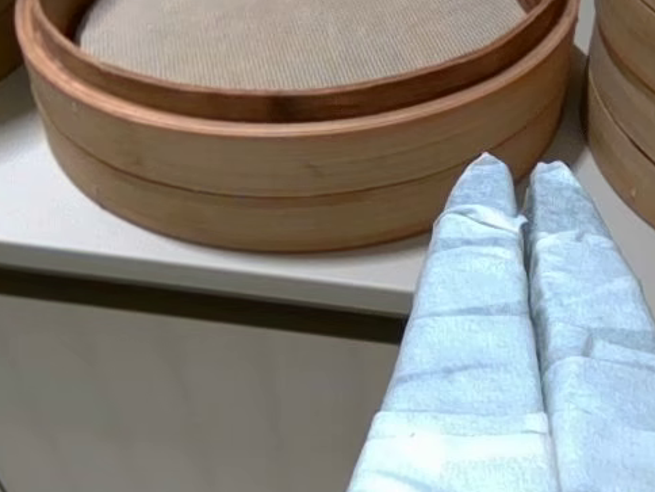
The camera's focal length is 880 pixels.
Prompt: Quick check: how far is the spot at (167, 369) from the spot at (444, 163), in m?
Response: Approx. 0.170 m.

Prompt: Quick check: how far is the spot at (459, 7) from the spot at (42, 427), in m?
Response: Approx. 0.318 m.

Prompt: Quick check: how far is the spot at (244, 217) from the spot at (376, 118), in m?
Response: Approx. 0.070 m.

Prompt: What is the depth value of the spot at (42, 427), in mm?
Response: Approx. 503 mm.

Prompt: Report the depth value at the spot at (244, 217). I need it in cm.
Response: Approx. 36.7 cm.

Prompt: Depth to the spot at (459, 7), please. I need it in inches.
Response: Approx. 17.4 in.

